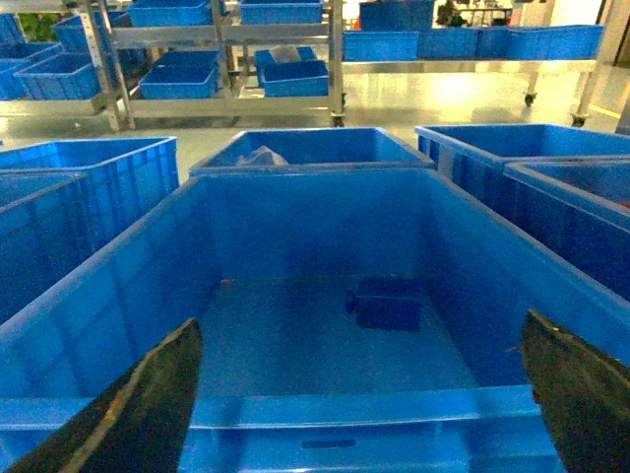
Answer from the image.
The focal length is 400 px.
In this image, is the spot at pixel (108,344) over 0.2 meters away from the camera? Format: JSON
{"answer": true}
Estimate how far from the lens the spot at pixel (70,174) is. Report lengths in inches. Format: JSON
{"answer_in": 22.3}
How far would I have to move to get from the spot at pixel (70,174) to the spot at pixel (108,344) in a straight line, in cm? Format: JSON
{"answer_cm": 40.4}
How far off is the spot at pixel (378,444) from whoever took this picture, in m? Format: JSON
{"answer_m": 0.149}
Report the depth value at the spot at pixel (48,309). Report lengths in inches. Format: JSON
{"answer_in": 8.5}
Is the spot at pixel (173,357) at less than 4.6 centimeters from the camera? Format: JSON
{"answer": false}
